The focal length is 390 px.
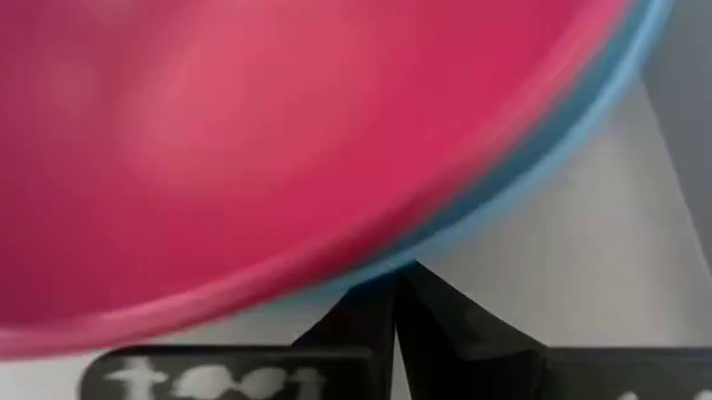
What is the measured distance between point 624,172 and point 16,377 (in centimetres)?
18.7

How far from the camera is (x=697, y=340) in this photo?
90 mm

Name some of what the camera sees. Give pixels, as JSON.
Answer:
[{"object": "blue plate", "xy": [514, 184]}]

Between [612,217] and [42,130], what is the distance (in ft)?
0.620

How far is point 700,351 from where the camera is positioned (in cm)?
3.6

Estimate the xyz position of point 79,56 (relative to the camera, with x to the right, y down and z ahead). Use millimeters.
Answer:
(-108, -56, 152)

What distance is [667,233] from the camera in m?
0.099

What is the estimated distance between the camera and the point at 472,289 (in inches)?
4.03

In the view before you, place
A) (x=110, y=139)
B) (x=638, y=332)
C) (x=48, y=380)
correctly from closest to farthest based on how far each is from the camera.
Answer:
(x=638, y=332) < (x=48, y=380) < (x=110, y=139)

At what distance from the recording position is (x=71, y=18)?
0.155 meters

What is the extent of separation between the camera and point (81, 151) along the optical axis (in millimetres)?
139

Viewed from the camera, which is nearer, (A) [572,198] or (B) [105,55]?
(A) [572,198]

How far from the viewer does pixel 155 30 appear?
15.3 cm

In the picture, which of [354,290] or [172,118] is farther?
[172,118]

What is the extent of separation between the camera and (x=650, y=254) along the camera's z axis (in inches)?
3.87

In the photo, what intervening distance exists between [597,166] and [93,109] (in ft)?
0.570

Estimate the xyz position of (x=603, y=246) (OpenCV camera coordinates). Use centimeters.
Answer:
(6.6, 1.2, 10.1)

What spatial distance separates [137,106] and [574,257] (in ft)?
0.509
